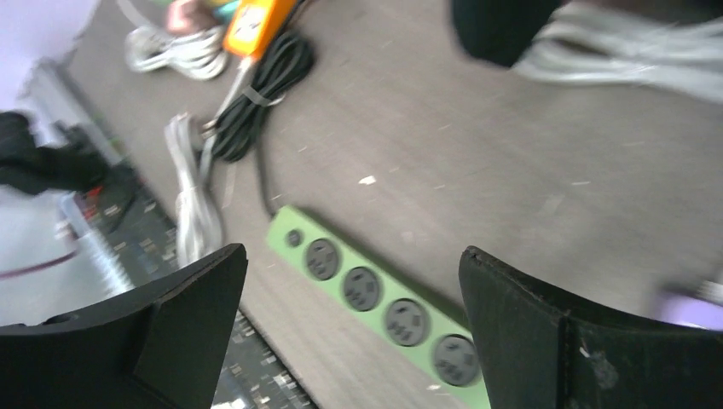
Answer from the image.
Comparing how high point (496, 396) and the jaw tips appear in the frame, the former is lower.
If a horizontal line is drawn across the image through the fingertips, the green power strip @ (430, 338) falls below it.
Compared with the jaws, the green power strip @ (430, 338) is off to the right.
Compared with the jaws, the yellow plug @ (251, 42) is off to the left.
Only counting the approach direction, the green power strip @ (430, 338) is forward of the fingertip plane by 1.8 cm.
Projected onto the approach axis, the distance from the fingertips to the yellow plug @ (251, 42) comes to 29.8 cm.
